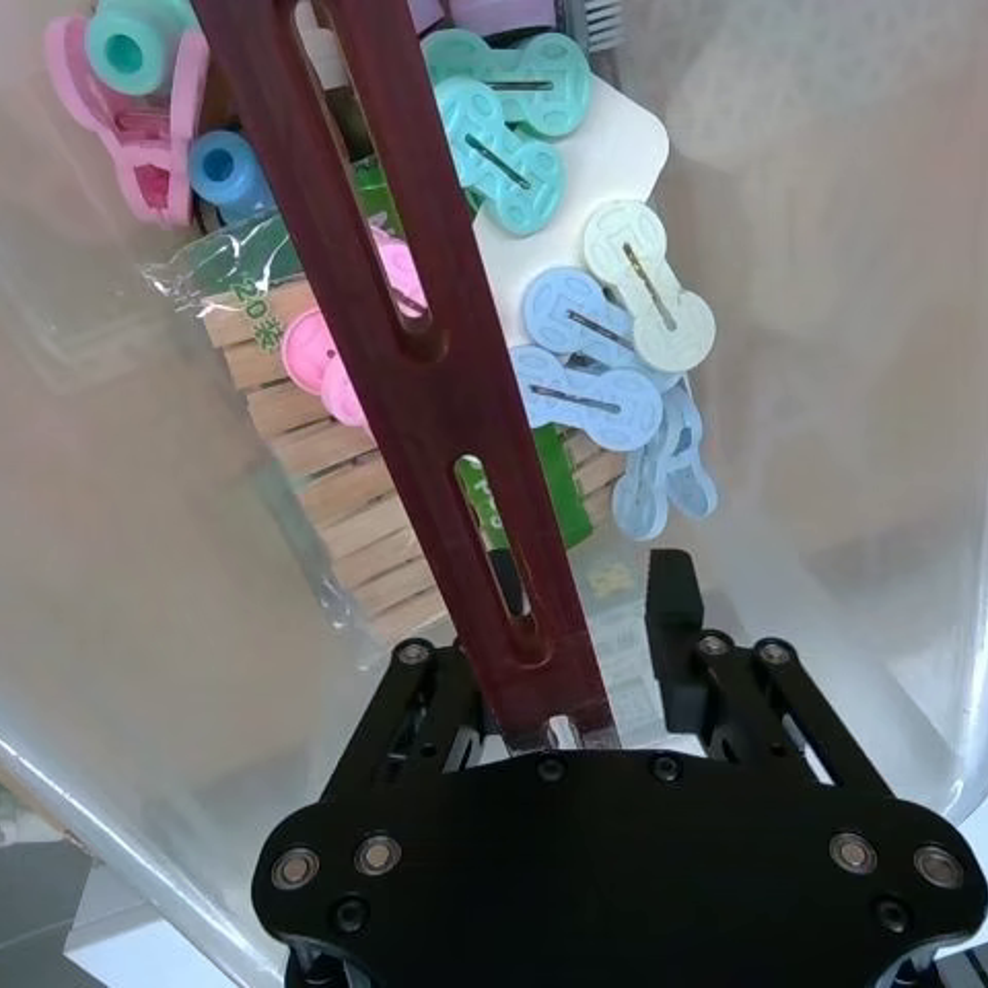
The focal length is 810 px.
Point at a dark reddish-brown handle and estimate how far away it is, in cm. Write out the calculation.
Pixel: (437, 385)
Opposite edges: (354, 384), (498, 323)
Size in pixels = √((498 − 354)² + (384 − 323)²) = 156 px
True size ≈ 1.8 cm
Depth = focal length × true size / size in pixels = 810 × 1.8 / 156 = 9.3 cm
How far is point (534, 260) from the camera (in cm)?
23.7
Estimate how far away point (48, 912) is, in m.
1.02
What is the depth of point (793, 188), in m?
0.27
